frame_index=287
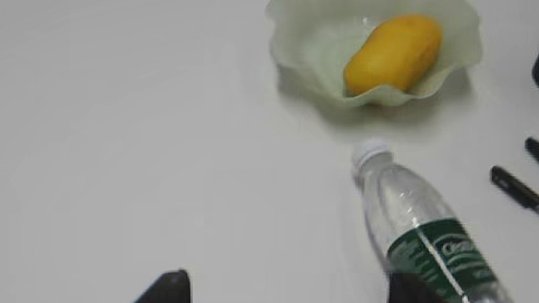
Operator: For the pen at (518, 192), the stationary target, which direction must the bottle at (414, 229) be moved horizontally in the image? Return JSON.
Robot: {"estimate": "right"}
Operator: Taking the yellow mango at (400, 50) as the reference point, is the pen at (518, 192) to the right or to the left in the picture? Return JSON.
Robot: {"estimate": "right"}
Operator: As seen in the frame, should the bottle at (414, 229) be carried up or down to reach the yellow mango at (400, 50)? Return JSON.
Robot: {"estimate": "up"}
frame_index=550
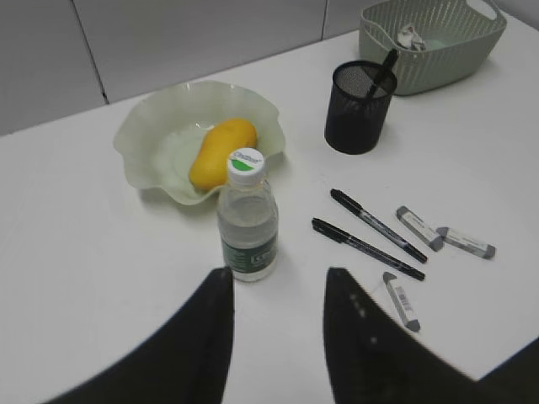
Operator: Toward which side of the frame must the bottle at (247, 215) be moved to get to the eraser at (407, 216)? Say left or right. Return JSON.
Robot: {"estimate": "right"}
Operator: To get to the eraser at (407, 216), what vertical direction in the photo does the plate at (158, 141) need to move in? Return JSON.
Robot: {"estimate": "down"}
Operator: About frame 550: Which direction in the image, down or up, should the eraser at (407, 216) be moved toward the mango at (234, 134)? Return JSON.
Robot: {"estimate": "up"}
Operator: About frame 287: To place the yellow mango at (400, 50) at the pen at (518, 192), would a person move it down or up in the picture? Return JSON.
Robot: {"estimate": "down"}
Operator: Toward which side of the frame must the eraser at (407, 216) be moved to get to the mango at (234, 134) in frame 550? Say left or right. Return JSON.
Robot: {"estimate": "left"}
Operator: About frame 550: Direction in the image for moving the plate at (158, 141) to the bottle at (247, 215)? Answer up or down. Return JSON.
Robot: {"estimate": "down"}
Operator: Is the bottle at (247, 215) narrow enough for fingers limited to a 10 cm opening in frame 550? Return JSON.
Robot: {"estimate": true}
